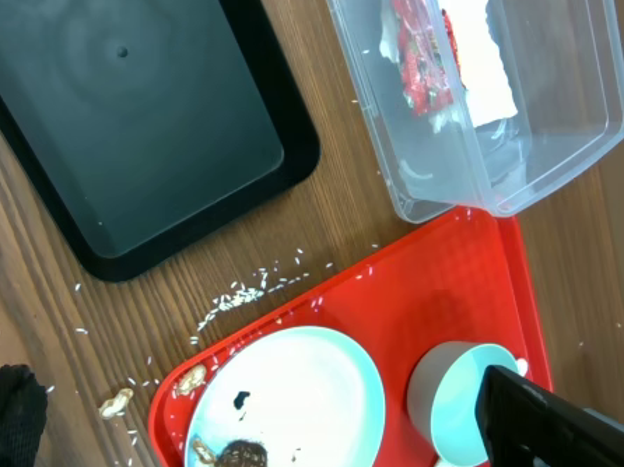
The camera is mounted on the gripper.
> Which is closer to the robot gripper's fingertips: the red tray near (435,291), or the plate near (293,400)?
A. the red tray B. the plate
B. the plate
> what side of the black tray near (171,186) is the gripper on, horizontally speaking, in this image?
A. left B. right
B. right
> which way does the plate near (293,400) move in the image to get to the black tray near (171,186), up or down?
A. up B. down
A. up
